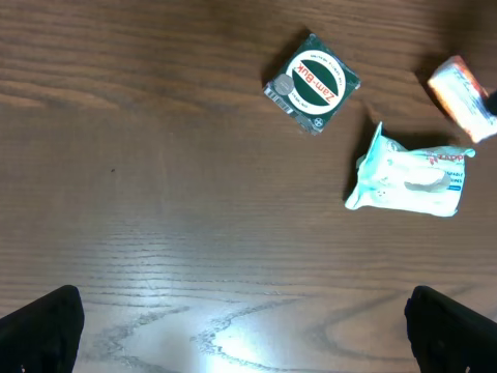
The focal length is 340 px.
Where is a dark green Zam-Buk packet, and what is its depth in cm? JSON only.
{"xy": [314, 83], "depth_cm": 29.7}
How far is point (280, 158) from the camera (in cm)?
32.1
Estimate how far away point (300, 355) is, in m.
0.34
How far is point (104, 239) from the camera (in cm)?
30.1
